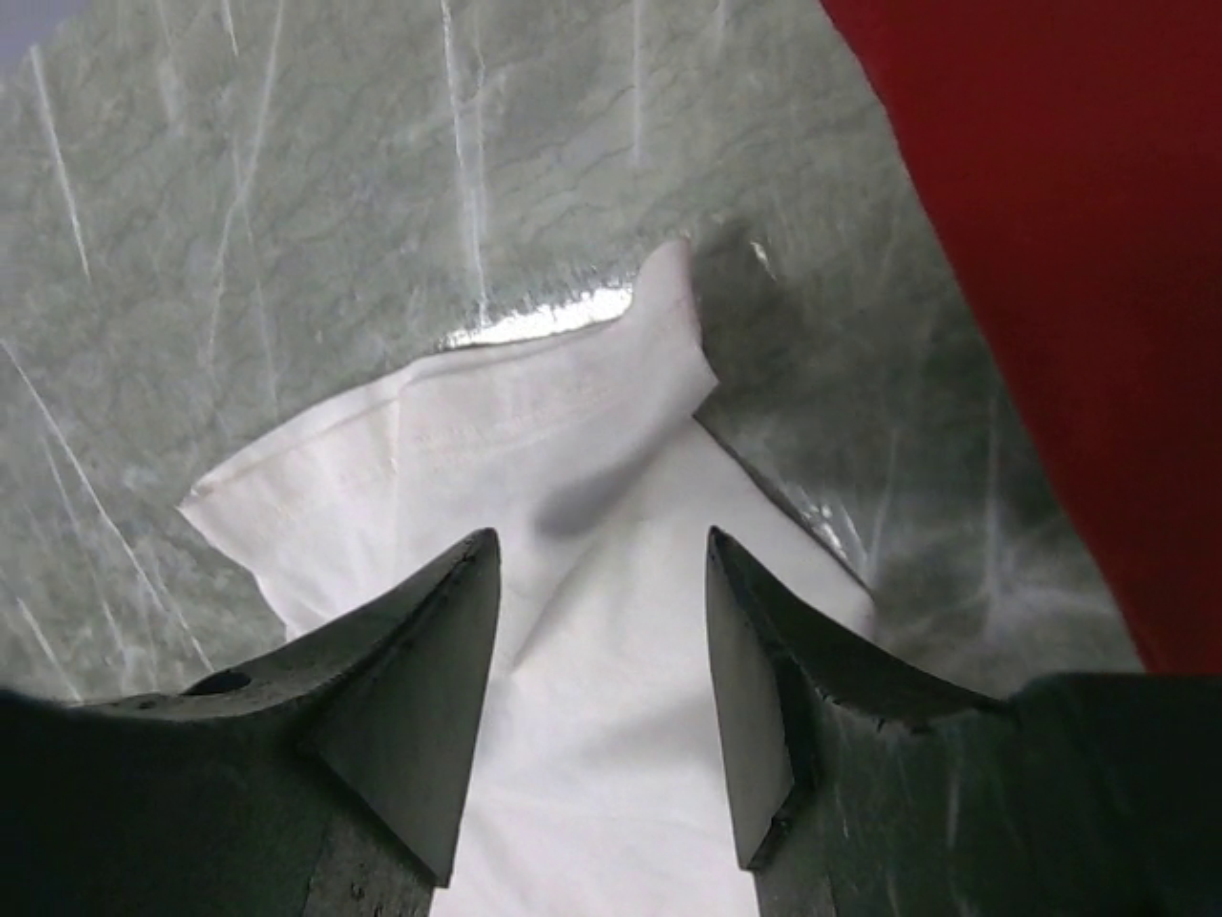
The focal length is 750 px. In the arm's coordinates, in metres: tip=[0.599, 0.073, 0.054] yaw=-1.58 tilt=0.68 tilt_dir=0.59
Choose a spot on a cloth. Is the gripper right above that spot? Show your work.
Cloth: pixel (566, 444)
Where the gripper would land: (662, 491)
Error right in the picture ≈ -0.021 m
Error up in the picture ≈ 0.011 m
Picture right, in the arm's axes = (cos(yaw), sin(yaw)) = (cos(-1.58), sin(-1.58)) = (-0.009, -1.000)
Picture up, in the arm's axes = (-sin(yaw), cos(yaw)) = (1.000, -0.009)
Move = error right * picture right + error up * picture up = -0.021 * (-0.009, -1.000) + 0.011 * (1.000, -0.009) = (0.011, 0.021) m
Target = tip + move = (0.599, 0.073) + (0.011, 0.021) = (0.610, 0.094) m
Distance to move = sqrt(0.011^2 + 0.021^2) = 0.024 m
Lined up (within 0.02 m)? 0.024 >= 0.02, so no
